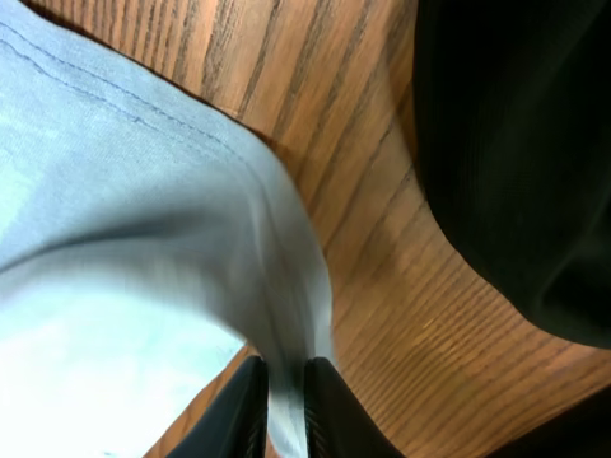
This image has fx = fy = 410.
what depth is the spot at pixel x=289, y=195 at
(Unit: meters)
Depth: 0.134 m.
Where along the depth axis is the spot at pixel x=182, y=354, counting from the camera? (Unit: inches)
Looks like 7.3 in.
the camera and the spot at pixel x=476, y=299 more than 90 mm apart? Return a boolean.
true
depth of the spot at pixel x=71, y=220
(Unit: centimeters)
14.9 cm or so.
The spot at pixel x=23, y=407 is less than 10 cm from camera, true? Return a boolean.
false
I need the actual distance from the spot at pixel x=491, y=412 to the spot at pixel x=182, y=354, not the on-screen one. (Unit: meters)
Approximately 0.149 m.
